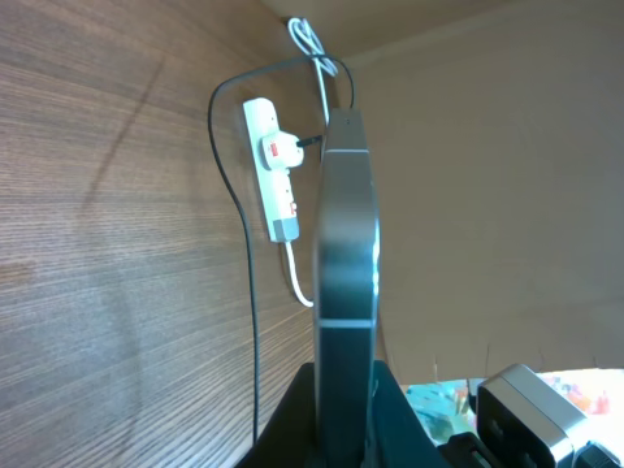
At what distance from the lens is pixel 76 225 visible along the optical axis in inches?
13.48

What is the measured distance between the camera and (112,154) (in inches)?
15.15

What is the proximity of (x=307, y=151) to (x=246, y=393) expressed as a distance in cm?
44.0

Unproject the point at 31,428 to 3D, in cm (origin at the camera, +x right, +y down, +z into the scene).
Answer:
(-18.3, 12.7, 28.8)

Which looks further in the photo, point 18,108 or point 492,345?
point 492,345

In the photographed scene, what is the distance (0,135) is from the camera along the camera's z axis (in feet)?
0.997

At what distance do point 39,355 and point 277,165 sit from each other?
360mm

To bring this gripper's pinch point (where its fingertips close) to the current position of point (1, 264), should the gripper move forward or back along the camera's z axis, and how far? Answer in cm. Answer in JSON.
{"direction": "forward", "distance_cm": 19.5}

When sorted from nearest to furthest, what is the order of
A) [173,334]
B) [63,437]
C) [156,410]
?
[63,437] < [156,410] < [173,334]

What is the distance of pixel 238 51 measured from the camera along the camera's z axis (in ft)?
2.014

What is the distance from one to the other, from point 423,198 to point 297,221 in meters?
0.411

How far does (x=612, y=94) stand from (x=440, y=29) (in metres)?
0.372

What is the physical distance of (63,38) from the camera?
1.183 ft

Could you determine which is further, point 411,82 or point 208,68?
point 411,82

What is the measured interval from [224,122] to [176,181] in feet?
0.449

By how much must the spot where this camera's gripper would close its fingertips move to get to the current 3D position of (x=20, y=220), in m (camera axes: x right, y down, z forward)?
(-0.208, -0.043, 0.211)

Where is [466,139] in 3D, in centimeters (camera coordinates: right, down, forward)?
(33.3, -20.3, 88.6)

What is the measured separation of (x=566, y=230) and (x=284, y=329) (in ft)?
2.048

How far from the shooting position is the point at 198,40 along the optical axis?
53.1 centimetres

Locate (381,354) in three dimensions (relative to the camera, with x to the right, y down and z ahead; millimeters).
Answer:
(164, 282, 977)

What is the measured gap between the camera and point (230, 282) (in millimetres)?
505

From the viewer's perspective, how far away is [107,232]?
0.367 meters

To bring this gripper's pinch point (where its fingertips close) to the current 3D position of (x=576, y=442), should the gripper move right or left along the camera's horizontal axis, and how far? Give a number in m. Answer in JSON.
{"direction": "right", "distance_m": 0.092}

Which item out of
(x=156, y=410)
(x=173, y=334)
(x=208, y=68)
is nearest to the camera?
(x=156, y=410)

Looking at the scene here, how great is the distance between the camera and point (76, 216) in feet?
1.128

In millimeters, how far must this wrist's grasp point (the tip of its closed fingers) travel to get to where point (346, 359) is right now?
37

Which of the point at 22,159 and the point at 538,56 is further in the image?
the point at 538,56
